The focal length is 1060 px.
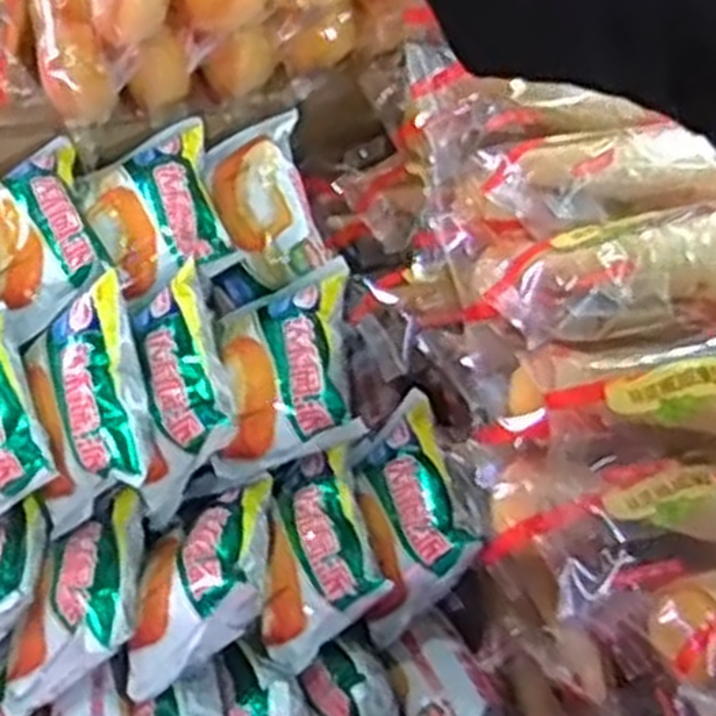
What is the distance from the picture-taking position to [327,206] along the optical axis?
553mm

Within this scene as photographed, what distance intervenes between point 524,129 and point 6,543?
0.965 ft

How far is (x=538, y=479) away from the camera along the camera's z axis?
439mm

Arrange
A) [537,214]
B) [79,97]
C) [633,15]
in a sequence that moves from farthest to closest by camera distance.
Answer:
[79,97] > [537,214] > [633,15]

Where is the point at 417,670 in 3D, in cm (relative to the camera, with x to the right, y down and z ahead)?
(2.6, 14.0, 47.3)

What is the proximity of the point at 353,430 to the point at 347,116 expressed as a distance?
189 millimetres

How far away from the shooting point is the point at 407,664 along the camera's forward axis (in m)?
0.477

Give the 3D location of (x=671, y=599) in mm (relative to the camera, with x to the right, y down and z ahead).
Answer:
(121, 94, 420)

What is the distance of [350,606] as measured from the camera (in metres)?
0.449

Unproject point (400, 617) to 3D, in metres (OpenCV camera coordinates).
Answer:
(0.019, 0.117, 0.477)

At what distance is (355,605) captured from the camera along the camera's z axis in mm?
445

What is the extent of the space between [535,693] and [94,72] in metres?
0.357

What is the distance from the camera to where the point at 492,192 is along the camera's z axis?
456mm

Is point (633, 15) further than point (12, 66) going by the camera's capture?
No

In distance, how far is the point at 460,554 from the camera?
0.449 m

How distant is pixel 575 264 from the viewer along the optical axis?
43.5cm

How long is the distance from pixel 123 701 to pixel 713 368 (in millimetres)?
280

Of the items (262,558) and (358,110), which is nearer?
(262,558)

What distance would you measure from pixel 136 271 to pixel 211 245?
38 millimetres

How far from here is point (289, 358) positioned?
1.579 ft

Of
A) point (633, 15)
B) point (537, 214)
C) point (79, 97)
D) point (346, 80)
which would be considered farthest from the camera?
point (346, 80)

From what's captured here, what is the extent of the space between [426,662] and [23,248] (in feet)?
0.883
